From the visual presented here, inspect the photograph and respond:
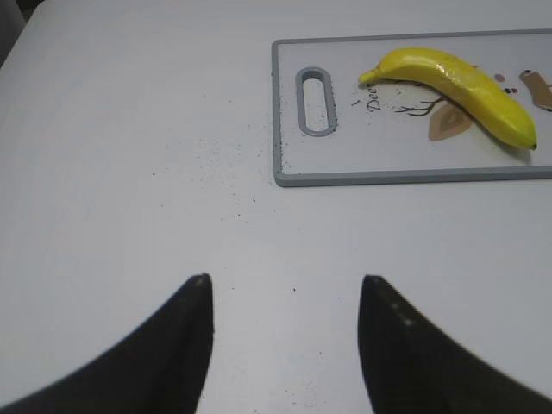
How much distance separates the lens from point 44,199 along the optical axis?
1.384 feet

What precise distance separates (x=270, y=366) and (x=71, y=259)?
0.20 meters

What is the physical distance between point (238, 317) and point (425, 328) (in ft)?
0.88

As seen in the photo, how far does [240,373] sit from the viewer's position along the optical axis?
31.4 cm

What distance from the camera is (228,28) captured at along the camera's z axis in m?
0.58

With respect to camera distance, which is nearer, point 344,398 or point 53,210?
point 344,398

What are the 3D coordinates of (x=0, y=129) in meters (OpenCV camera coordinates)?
(-0.317, -0.074, 0.487)

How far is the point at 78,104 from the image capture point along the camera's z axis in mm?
504

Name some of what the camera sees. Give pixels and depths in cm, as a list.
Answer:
- banana [456,81]: 43.7 cm
- board [285,113]: 46.9 cm

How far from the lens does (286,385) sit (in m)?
0.31

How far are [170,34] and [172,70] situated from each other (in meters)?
0.08

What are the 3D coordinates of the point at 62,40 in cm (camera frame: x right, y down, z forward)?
(-29.7, -21.2, 58.7)

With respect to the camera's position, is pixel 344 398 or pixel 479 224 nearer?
pixel 344 398

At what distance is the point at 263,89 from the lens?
0.50 m

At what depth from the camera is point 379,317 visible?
0.10 meters

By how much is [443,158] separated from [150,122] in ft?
1.03

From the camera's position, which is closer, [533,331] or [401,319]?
[401,319]

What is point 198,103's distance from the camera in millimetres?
492
